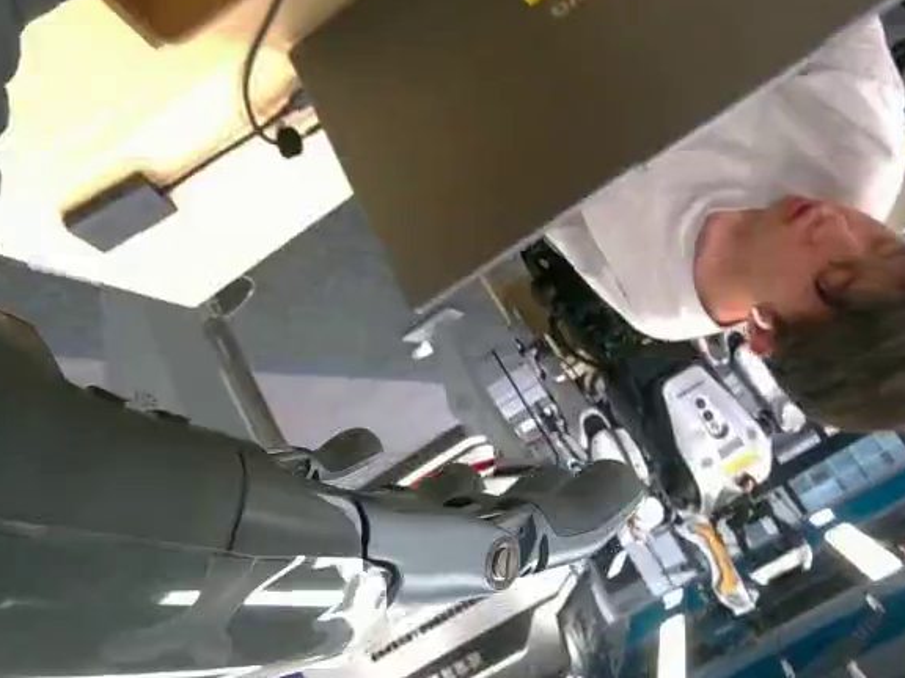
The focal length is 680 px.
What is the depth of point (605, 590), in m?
5.75
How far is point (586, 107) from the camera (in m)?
0.34
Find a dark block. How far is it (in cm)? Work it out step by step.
Pixel: (117, 211)
Opposite edges: (78, 236), (164, 188)
Span in the image = sqrt((164 - 78)^2 + (236 - 188)^2) = 98 px
Actual span: about 7.4 cm
Distance from the camera = focal length * actual span / span in the image = 680 * 7.4 / 98 = 51.3 cm
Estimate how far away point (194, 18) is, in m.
0.26
